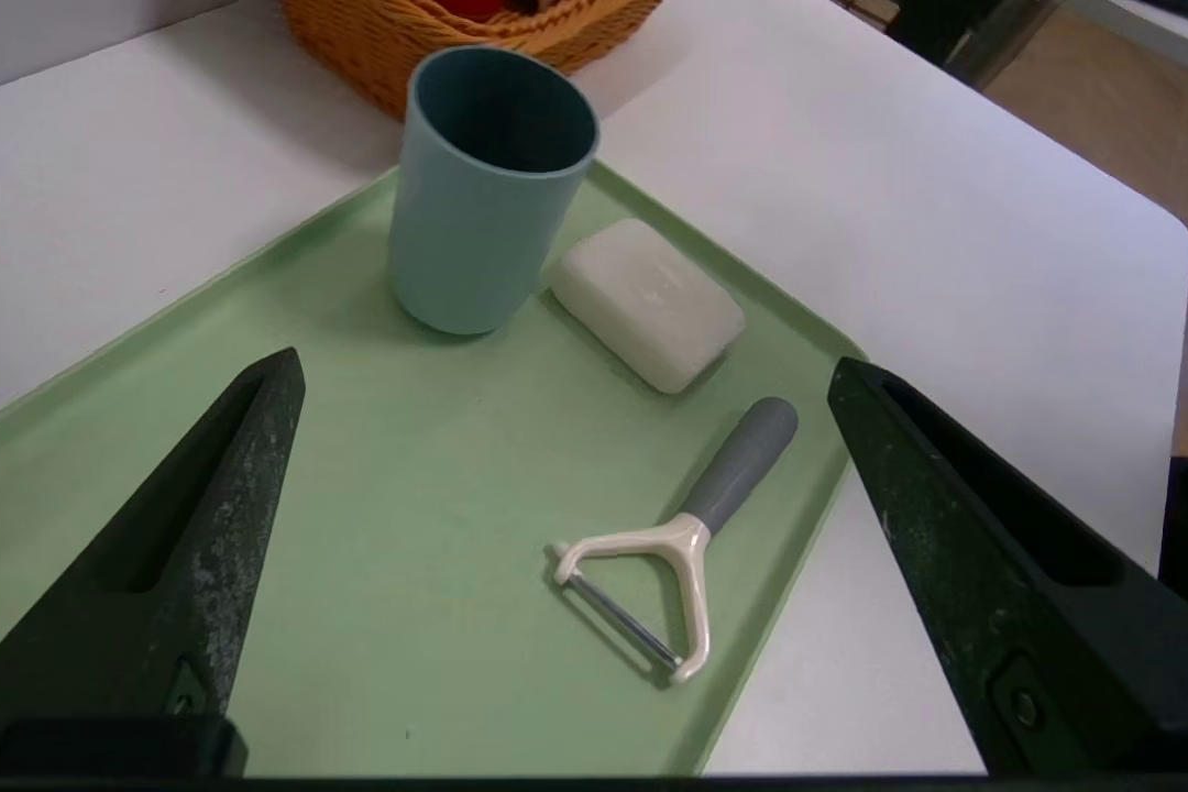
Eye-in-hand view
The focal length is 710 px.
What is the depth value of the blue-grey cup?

approximately 0.245 m

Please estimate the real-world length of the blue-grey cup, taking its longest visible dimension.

approximately 0.117 m

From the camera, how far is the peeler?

approximately 0.283 m

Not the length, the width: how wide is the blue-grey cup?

approximately 0.066 m

